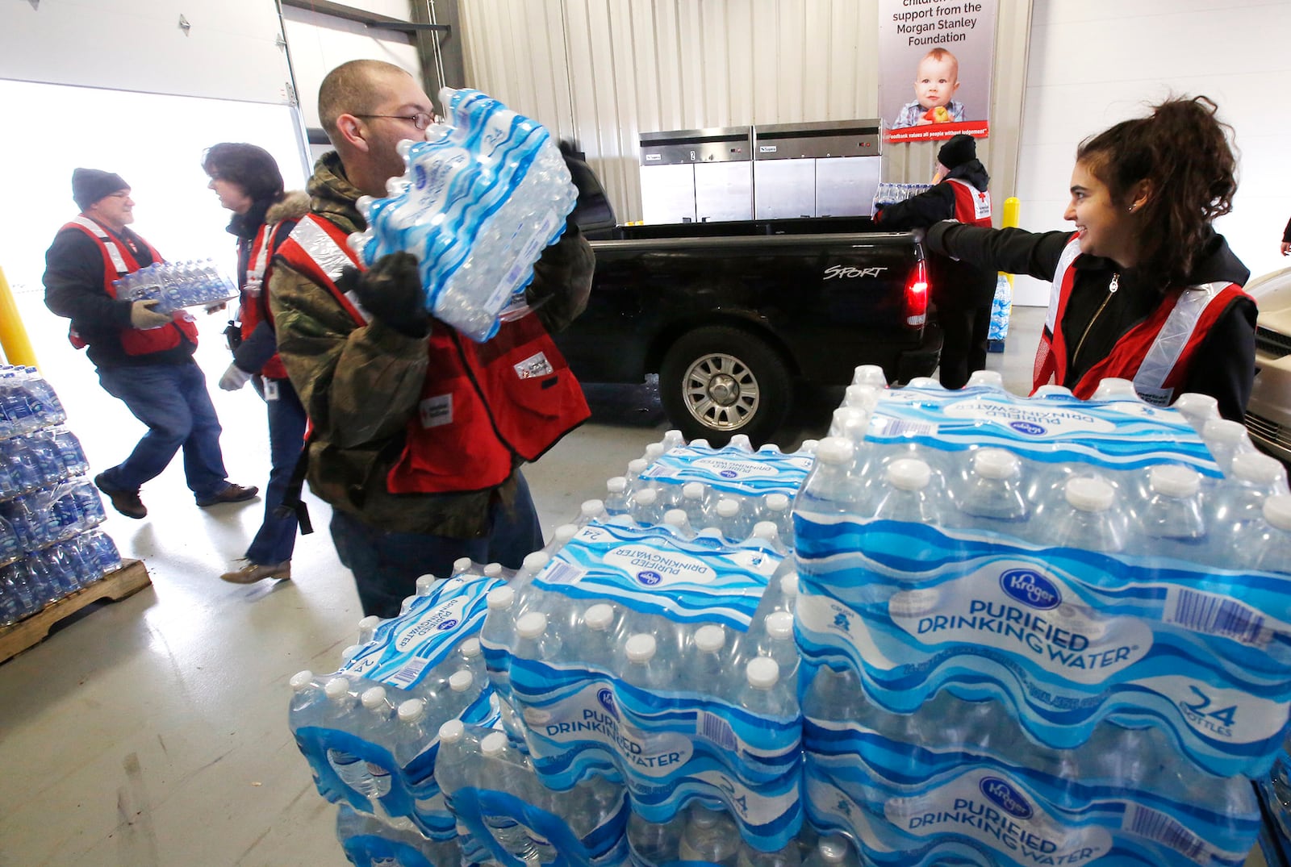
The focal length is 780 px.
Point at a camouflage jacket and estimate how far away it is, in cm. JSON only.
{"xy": [386, 376], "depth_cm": 136.6}
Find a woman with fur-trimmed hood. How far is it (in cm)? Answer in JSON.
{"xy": [260, 339], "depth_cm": 264.3}
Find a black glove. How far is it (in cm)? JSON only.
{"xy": [391, 293], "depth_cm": 128.3}
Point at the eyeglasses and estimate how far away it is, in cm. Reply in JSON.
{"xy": [412, 118], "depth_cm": 158.9}
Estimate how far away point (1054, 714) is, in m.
0.853
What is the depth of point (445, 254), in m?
1.309
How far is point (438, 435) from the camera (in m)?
1.567
